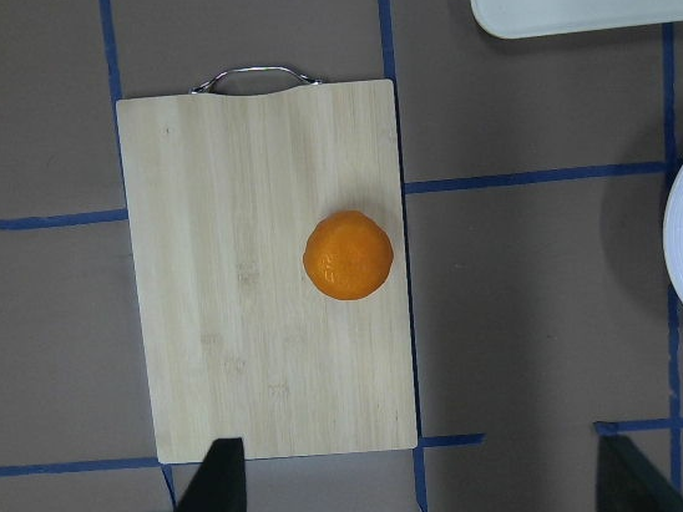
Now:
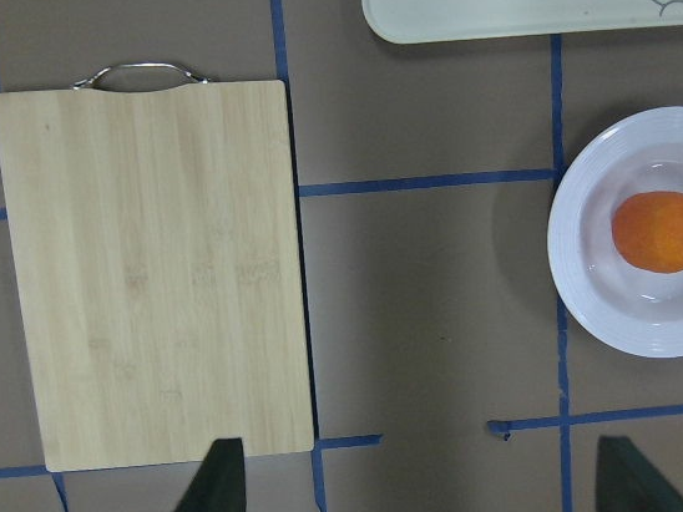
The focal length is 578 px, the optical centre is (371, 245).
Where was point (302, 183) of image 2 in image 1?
[408, 180]
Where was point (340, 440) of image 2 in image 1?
[443, 438]
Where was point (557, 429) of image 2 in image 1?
[667, 431]
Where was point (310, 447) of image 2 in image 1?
[414, 445]
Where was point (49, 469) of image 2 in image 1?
[160, 460]
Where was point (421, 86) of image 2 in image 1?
[528, 81]
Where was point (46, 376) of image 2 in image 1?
[162, 370]
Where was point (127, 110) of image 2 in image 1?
[241, 112]
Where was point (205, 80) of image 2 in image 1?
[316, 81]
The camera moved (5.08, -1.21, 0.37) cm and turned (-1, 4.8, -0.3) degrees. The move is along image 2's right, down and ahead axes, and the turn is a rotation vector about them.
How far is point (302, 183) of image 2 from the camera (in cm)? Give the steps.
Same point in image 1: (408, 180)
Lens distortion: small
Corrected for the turn = (408, 180) rotated by (1, -4.8, 0.3) degrees = (360, 170)
Disparity in x = 360 - 302 = 58 px
Pixels from centre = 360 - 371 = -11 px
Depth = (focal length * move right - pixels from centre * move ahead) / disparity = (578 * 5.08 - (-11) * 0.37) / 58 = (2936.24 - (-4.07)) / 58 = 2940.31 / 58 = 50.7 cm
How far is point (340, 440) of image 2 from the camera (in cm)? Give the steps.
Same point in image 1: (443, 438)
Lens distortion: small
Corrected for the turn = (443, 438) rotated by (1, -4.8, 0.3) degrees = (393, 426)
Disparity in x = 393 - 340 = 53 px
Pixels from centre = 393 - 371 = 22 px
Depth = (focal length * move right - pixels from centre * move ahead) / disparity = (578 * 5.08 - 22 * 0.37) / 53 = (2936.24 - 8.14) / 53 = 2928.1 / 53 = 55.2 cm
